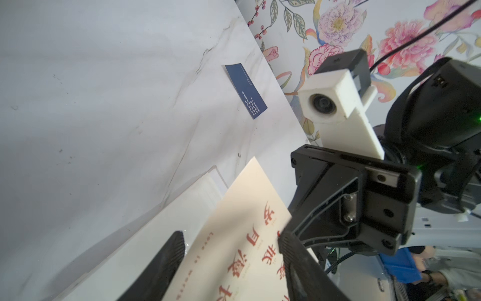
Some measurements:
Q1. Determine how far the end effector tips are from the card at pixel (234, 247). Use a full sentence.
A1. The straight-line distance between the gripper tips and the card at pixel (234, 247) is 0.3 centimeters.

